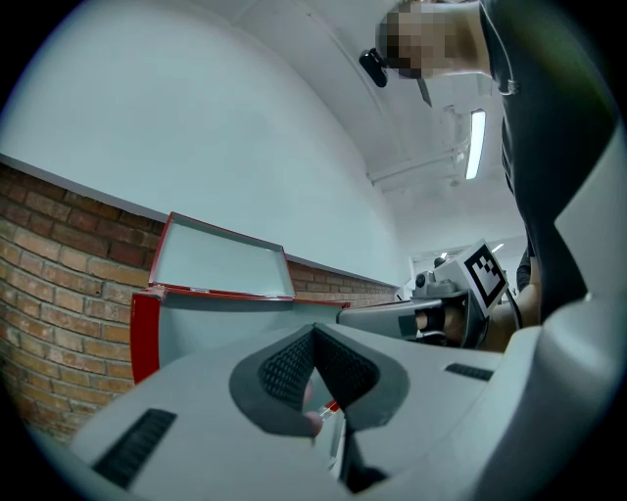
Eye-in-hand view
Comparing how far the spot at (400, 251) and the spot at (201, 263) are from the camera, the nearer is the spot at (201, 263).
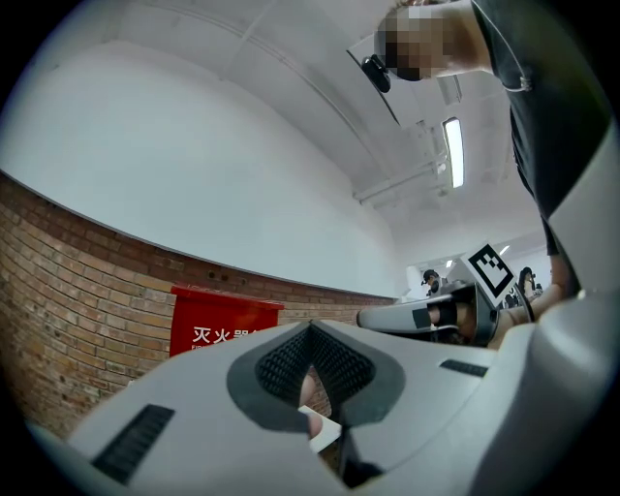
Comparing how far the spot at (345, 319) and the spot at (394, 172) are from the camera, the nearer is the spot at (345, 319).
